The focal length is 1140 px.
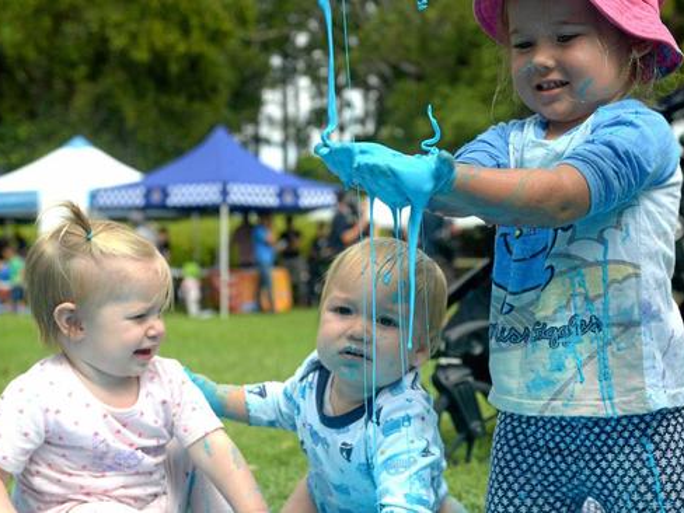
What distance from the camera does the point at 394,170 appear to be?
68.2 inches

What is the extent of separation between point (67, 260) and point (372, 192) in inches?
36.7

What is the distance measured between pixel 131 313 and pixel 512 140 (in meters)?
0.90

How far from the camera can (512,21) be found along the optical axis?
7.40 feet

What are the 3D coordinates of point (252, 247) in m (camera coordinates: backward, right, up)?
(-17.52, -1.36, 0.14)

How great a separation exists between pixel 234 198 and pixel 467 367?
11637 mm

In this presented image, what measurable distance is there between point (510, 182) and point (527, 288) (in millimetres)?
469

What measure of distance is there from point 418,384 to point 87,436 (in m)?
0.75

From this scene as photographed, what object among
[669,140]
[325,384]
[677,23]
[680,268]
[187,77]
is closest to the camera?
[669,140]

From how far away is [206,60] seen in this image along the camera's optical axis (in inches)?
1144

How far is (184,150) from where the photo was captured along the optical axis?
3084 cm

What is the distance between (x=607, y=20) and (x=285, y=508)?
146 cm

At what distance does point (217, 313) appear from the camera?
17241 mm

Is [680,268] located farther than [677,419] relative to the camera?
Yes

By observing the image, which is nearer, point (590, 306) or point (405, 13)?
point (590, 306)

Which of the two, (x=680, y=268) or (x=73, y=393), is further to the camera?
(x=680, y=268)

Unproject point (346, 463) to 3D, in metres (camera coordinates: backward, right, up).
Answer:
(-2.59, 0.01, -0.47)

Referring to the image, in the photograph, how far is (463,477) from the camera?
432 cm

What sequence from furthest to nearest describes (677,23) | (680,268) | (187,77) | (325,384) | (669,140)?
(187,77), (677,23), (680,268), (325,384), (669,140)

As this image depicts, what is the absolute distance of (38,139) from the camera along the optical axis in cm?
3086

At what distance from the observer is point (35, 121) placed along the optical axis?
32.2 m

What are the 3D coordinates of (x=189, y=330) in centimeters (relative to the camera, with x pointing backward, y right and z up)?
(-1273, -169, -82)

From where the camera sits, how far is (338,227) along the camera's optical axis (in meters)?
15.1
